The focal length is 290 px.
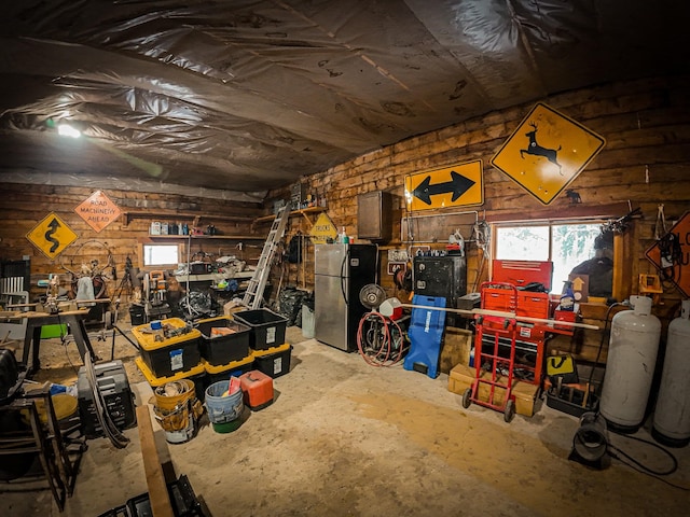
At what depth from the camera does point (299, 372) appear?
3602mm

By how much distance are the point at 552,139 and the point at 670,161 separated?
3.04 feet

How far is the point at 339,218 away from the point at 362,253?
133 cm

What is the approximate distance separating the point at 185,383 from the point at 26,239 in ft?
18.6

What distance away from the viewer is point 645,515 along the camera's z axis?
165 centimetres

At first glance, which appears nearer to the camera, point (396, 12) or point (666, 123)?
point (396, 12)

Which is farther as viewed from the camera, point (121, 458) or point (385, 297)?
point (385, 297)

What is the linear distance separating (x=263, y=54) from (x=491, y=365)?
377cm

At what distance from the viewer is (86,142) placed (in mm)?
4109

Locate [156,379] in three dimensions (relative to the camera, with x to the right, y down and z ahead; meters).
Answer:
(-1.73, 1.12, 2.63)

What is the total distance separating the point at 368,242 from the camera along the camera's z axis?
5.00m

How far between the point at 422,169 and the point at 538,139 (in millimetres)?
1422

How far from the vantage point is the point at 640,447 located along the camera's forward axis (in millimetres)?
2230

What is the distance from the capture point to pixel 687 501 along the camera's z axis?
5.72 ft

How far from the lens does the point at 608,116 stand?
274 centimetres

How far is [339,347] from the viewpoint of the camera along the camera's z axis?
4.41m

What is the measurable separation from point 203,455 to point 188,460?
0.10m

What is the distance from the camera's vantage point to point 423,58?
2.35m

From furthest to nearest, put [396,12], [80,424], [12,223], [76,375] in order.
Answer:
[12,223] → [76,375] → [80,424] → [396,12]

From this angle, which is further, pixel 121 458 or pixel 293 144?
pixel 293 144

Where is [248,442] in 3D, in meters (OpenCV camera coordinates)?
(-0.78, 1.49, 2.32)

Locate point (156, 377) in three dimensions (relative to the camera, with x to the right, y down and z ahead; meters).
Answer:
(-1.75, 1.11, 2.66)

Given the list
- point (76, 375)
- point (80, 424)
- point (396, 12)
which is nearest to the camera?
point (396, 12)
